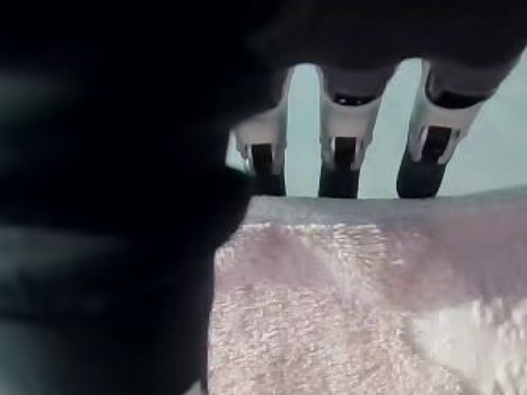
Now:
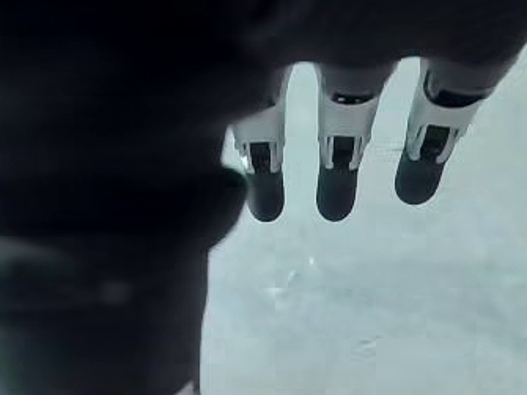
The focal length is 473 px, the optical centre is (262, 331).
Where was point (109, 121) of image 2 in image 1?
on the gripper
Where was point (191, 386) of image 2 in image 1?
on the gripper
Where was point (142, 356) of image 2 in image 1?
on the gripper
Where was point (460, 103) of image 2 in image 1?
on the gripper
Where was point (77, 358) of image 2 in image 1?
on the gripper
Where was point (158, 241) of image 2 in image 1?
on the gripper
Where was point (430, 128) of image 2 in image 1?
on the gripper
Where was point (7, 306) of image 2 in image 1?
on the gripper
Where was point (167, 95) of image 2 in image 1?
on the gripper
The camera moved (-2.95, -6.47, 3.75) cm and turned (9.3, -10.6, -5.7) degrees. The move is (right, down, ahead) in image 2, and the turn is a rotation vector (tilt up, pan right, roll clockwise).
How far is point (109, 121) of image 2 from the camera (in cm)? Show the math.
Match in image 1: it moves with the camera, so can't triangulate
Depth ≈ 4.3 cm
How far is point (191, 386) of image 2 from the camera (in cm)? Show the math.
Match in image 1: it moves with the camera, so can't triangulate
Depth ≈ 7.7 cm
